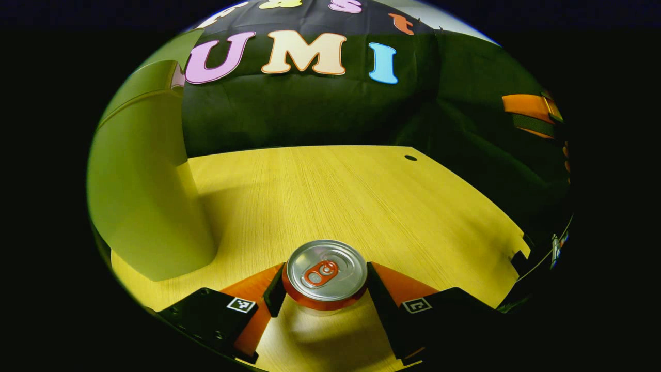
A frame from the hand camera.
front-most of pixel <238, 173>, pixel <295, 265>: Pixel <295, 265>
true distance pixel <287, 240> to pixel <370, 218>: 5.9 inches
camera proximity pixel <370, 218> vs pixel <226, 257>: Pixel <226, 257>
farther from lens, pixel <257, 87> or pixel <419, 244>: Pixel <257, 87>
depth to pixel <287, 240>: 8.9 inches
